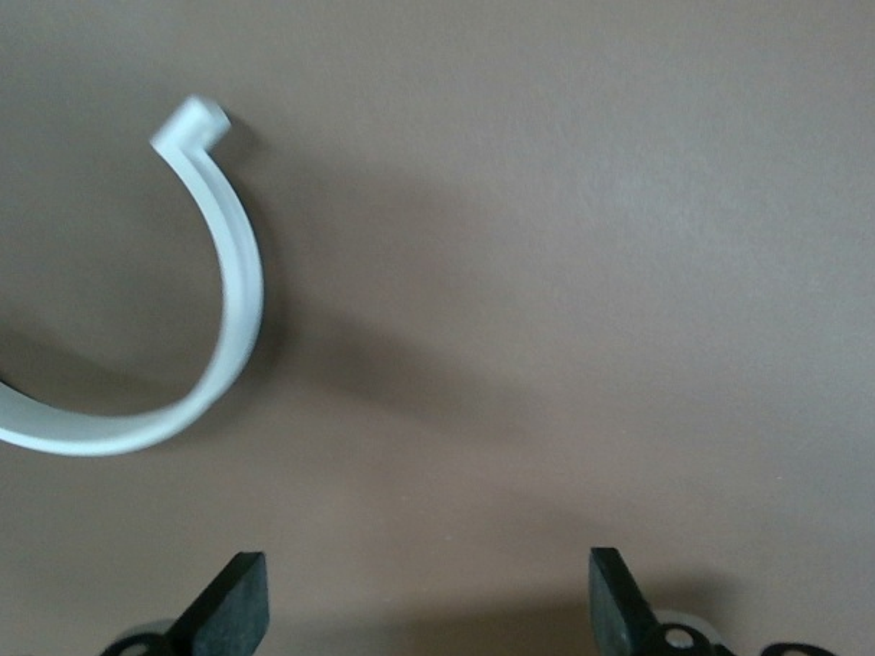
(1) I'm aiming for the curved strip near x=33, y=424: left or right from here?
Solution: Left.
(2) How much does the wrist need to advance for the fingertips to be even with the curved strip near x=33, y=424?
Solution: Approximately 92 millimetres.
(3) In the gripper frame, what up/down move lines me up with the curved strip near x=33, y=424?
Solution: Up by 21 millimetres.
